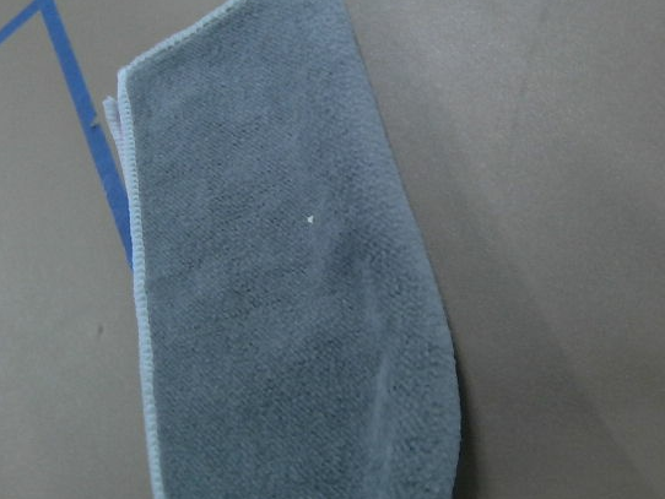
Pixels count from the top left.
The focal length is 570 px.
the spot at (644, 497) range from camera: 15.5 cm.
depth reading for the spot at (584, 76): 19.7 cm.
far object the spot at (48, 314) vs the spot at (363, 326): The spot at (48, 314).
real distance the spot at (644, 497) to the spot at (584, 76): 13.7 cm.
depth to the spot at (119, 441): 22.9 cm.
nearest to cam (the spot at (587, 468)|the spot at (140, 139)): The spot at (587, 468).
